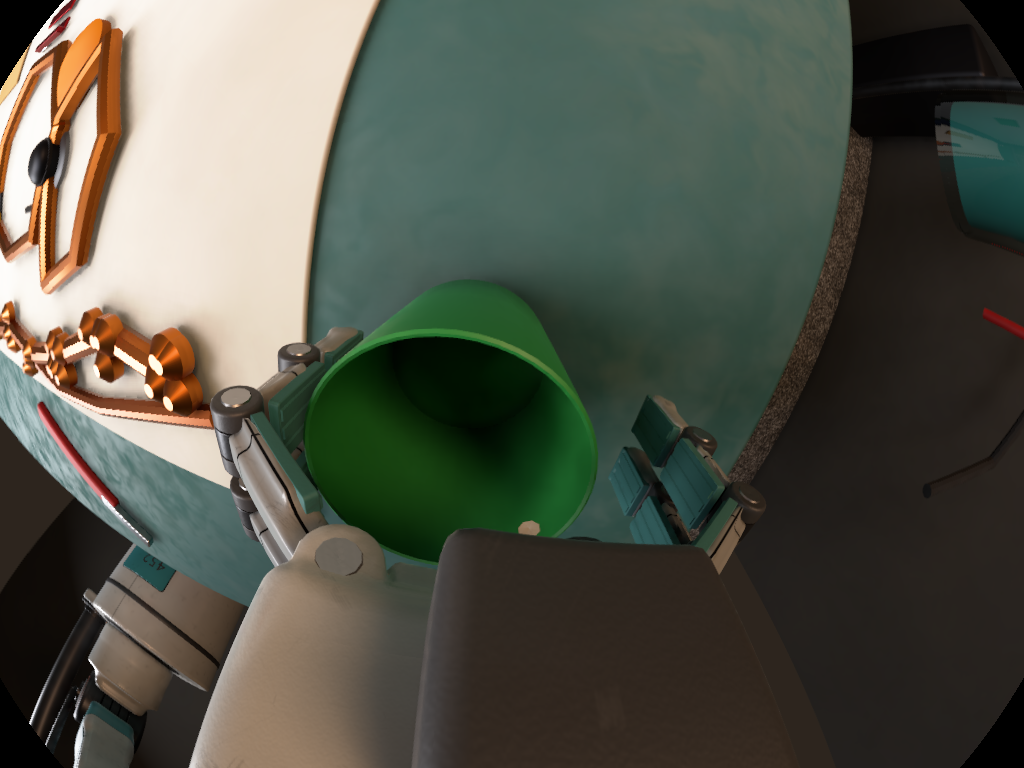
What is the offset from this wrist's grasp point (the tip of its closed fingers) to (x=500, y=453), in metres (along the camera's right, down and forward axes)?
(0.000, 0.021, 0.017)

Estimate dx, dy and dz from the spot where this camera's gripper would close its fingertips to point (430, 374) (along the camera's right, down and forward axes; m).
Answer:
(-0.035, -0.017, 0.026)

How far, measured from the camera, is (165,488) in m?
0.227

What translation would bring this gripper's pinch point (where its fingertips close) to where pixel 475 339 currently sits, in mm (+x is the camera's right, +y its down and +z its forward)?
(-2, -22, -71)

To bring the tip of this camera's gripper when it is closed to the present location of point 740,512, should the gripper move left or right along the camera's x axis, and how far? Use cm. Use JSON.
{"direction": "right", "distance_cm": 7.1}

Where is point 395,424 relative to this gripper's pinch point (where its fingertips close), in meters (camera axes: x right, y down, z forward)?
(-0.049, 0.007, 0.010)

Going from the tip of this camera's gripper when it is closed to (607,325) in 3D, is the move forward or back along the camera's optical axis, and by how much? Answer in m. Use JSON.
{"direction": "forward", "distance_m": 0.028}

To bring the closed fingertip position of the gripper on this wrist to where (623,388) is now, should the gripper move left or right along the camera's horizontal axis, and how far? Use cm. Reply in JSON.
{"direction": "right", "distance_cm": 6.8}

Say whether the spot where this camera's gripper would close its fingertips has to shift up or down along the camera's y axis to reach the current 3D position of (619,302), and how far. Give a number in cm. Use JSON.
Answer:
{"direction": "up", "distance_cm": 5.3}

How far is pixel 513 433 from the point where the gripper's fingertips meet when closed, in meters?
0.029

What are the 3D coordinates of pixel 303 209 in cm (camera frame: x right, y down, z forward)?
(-10.2, -8.6, 13.9)

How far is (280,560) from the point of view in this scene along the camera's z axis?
6.9cm

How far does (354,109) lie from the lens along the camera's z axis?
0.405ft

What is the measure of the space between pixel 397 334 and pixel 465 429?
0.384 feet

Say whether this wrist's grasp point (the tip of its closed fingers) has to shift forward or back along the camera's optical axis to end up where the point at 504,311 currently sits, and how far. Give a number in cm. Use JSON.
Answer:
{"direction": "back", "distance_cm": 3.8}

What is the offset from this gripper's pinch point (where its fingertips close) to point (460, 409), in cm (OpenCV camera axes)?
(-2.1, 0.1, 3.5)

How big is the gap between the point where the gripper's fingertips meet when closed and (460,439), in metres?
0.041

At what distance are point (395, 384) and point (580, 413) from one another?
0.114 m

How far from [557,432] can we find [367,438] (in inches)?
3.00

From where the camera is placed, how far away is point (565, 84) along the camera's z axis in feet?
0.406
